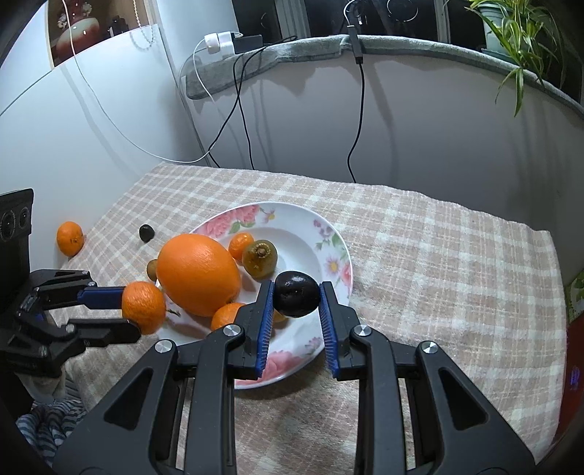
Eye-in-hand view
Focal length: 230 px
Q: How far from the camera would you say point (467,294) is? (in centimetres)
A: About 15.3 centimetres
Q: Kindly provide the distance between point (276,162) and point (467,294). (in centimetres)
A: About 48.5 centimetres
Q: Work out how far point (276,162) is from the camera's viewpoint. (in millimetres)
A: About 533 millimetres
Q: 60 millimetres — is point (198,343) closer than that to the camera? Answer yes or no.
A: No
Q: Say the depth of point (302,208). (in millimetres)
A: About 216 millimetres
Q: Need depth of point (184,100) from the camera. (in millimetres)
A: About 498 millimetres
